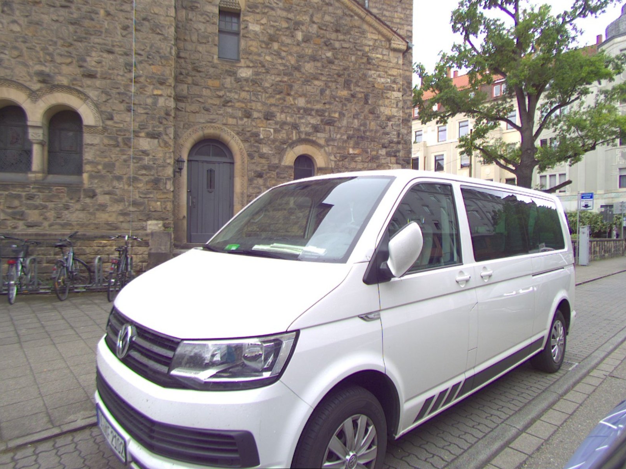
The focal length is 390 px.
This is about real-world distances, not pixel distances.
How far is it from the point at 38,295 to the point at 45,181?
2416 millimetres

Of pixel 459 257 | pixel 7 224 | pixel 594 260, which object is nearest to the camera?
pixel 459 257

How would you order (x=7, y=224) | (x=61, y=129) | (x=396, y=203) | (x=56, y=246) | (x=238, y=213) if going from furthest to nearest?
(x=61, y=129) → (x=7, y=224) → (x=56, y=246) → (x=238, y=213) → (x=396, y=203)

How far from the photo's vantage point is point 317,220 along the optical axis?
159 inches

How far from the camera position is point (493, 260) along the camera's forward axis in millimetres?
3147

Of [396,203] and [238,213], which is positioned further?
[238,213]

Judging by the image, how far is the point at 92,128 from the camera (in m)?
8.27

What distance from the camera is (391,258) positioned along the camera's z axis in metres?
3.23

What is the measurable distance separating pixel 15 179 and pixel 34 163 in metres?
0.49

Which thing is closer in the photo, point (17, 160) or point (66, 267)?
point (66, 267)

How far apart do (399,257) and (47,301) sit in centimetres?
651

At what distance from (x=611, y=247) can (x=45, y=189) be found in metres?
27.5

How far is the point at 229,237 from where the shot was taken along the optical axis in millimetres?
3340

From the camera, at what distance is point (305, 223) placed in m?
3.97

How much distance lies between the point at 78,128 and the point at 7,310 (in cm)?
430

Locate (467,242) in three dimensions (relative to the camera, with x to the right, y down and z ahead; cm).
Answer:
(114, 5, 292)

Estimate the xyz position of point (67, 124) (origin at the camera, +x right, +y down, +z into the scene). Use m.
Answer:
(-5.49, -2.37, 8.51)

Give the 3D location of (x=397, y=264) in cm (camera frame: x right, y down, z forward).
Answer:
(69, 23, 319)

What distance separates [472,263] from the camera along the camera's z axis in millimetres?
2896

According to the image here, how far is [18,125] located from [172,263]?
26.7ft

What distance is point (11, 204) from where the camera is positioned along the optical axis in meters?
7.81

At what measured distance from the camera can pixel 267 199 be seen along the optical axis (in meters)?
3.56

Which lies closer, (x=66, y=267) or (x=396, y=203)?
(x=396, y=203)
